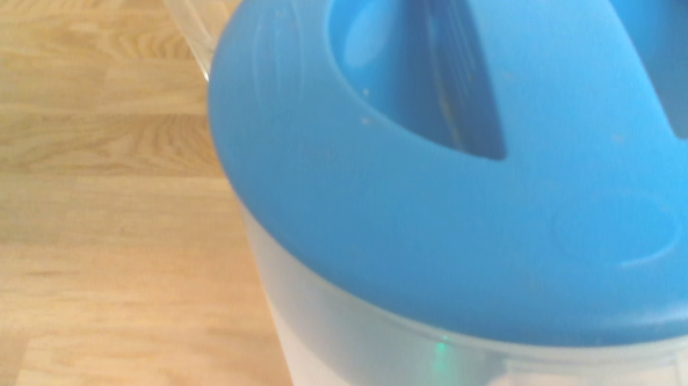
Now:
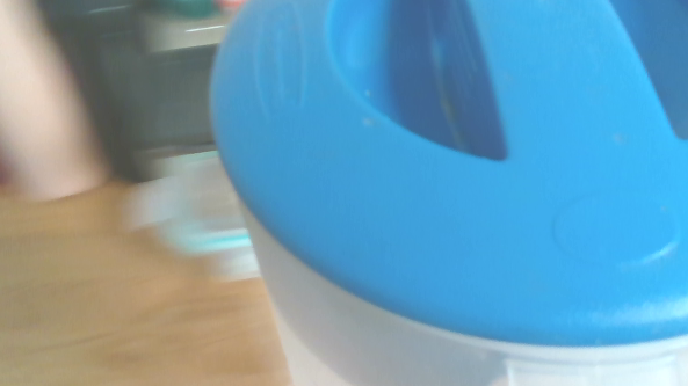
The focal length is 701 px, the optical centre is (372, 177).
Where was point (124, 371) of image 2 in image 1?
[37, 60]
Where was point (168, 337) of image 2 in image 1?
[82, 31]
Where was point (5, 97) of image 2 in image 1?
out of view
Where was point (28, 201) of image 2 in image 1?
out of view
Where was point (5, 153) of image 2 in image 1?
out of view
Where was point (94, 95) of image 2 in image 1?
out of view
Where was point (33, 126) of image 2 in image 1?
out of view
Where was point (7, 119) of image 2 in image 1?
out of view
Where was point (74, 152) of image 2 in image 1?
out of view
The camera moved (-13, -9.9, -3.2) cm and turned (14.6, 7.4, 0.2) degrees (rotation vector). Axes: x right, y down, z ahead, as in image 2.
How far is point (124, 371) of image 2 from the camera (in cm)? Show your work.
Match in image 1: (37, 60)
Lens distortion: small
Corrected for the turn = (37, 60) rotated by (-14.6, -7.4, -0.2) degrees = (-78, 240)
Parallax in x = -78 - 124 = -202 px
Pixels from centre = -78 - 372 = -450 px
Depth = (focal length * move right - pixels from centre * move ahead) / parallax = (701 * (-13) - (-450) * (-3.2)) / (-202) = (-9113 - 1440) / (-202) = -10553 / (-202) = 52.2 cm
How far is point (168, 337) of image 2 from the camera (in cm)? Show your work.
Match in image 1: (82, 31)
Lens distortion: small
Corrected for the turn = (82, 31) rotated by (-14.6, -7.4, -0.2) degrees = (-24, 210)
Parallax in x = -24 - 168 = -192 px
Pixels from centre = -24 - 372 = -396 px
Depth = (focal length * move right - pixels from centre * move ahead) / parallax = (701 * (-13) - (-396) * (-3.2)) / (-192) = (-9113 - 1267.2) / (-192) = -10380.2 / (-192) = 54.1 cm
